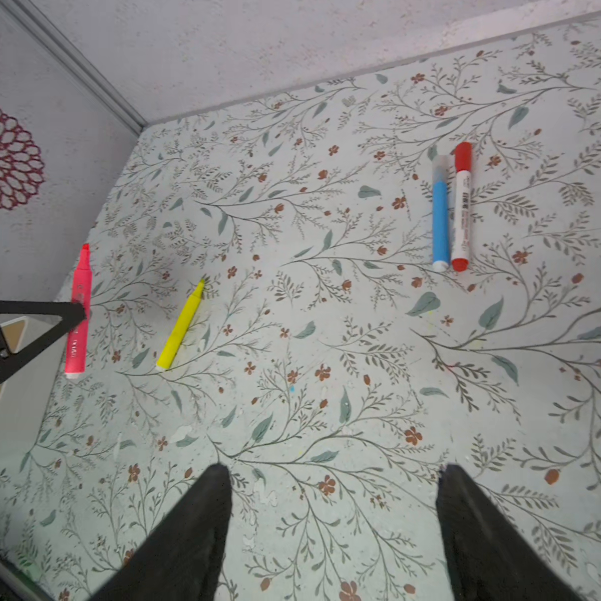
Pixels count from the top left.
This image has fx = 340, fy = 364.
In the picture, would the yellow pen at (176,336) be moved right or left to get to the blue pen at (440,166)? right
Does a 19 cm forward stroke of the gripper carry the fingertips past the blue pen at (440,166)? no
Relative to where the yellow pen at (176,336) is in the frame, is the blue pen at (440,166) up or down? up
